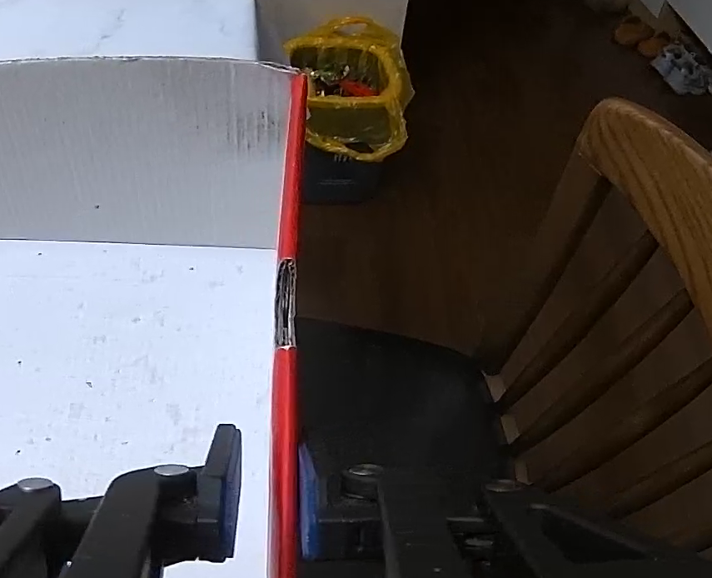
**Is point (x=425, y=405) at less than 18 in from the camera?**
No

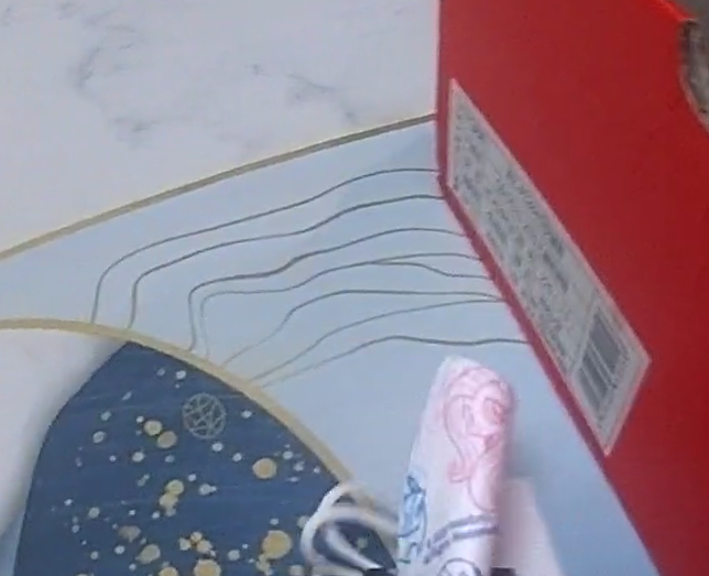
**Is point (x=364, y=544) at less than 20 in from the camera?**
Yes

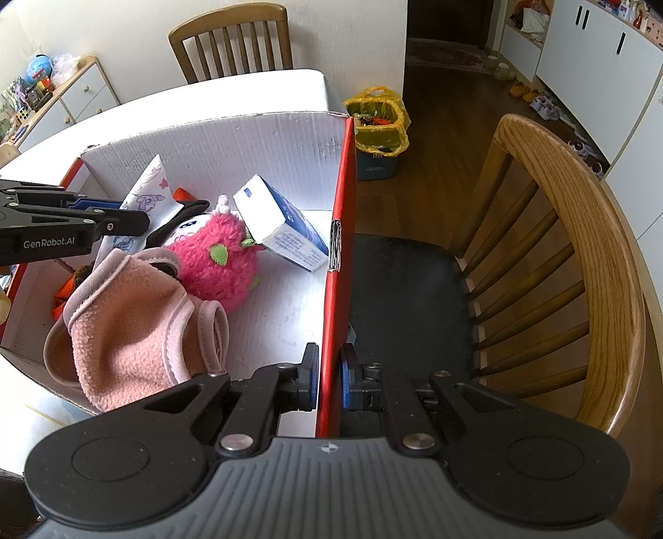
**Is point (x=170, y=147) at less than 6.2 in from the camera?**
No

